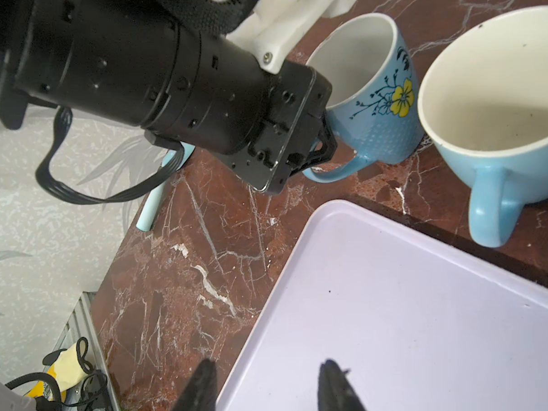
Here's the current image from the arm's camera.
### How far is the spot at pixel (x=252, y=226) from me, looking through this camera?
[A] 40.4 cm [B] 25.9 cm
A

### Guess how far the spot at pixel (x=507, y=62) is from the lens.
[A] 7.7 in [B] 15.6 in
A

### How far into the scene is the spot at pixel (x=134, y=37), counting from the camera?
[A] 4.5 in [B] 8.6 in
A

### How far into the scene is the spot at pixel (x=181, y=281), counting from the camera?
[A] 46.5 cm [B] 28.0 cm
A

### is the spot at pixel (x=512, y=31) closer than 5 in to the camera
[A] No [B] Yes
A

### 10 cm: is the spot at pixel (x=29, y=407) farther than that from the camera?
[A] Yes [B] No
A

